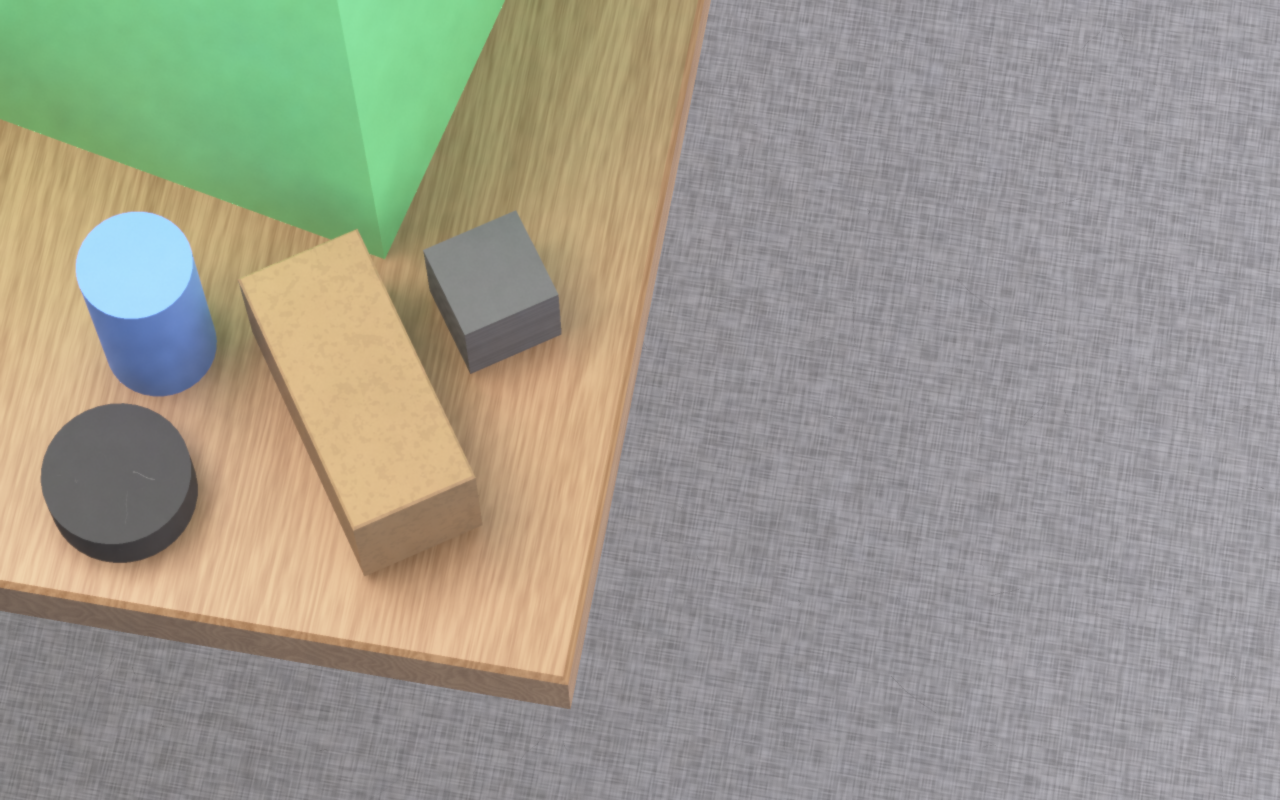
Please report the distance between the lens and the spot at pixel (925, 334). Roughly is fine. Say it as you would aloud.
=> One hundred ninety-five centimetres
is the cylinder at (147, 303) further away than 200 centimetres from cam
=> No
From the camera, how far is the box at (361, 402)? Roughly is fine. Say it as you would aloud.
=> One hundred nineteen centimetres
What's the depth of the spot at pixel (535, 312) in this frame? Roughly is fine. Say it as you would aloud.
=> One hundred twenty-two centimetres
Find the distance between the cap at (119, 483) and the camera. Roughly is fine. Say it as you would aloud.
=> One hundred twenty-one centimetres
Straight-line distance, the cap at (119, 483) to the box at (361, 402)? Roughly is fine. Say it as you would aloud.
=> Nine centimetres
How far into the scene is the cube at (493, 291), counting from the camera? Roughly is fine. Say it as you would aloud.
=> One hundred twenty-two centimetres
